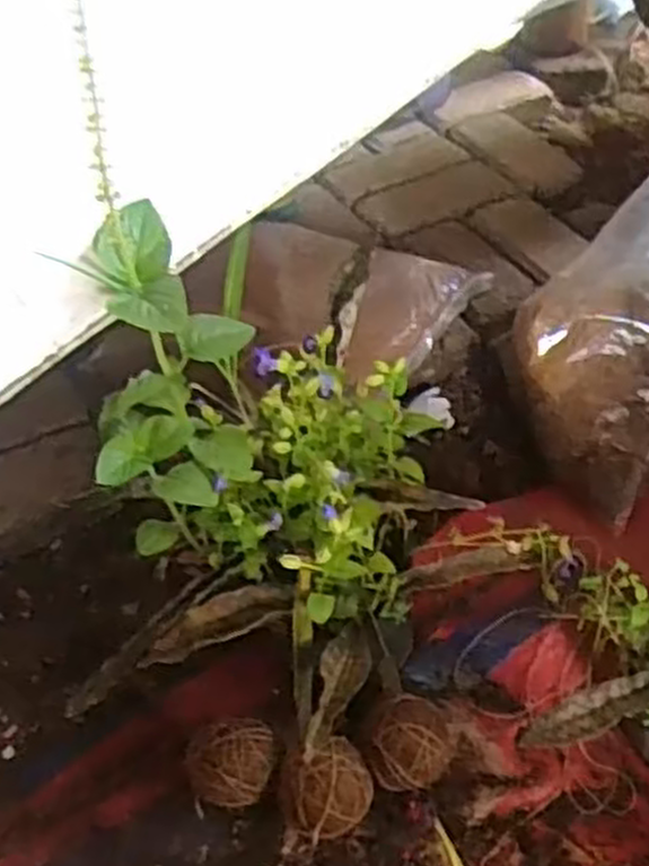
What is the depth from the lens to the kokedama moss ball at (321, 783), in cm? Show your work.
Edge pixels: (330, 736), (330, 840)
True size across the view ≈ 7.8 cm
Apparent size = 840 − 736 = 104 px
Focal length ≈ 900 px
Distance = focal length × true size ÷ apparent size = 900 × 7.8 ÷ 104 = 67.5 cm
